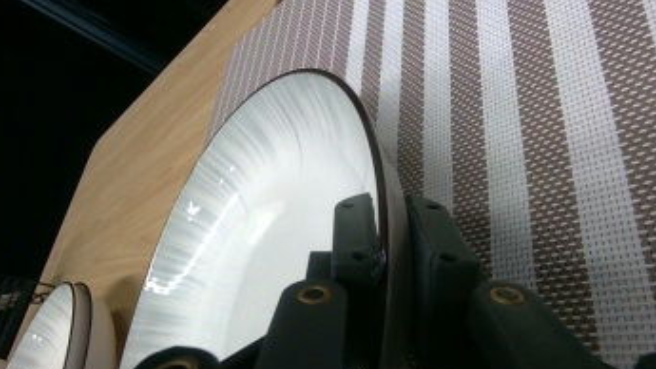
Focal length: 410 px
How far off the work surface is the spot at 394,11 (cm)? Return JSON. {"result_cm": 0.0}
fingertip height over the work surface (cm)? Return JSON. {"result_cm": 2.7}
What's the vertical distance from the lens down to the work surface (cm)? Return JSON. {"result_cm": 10.7}
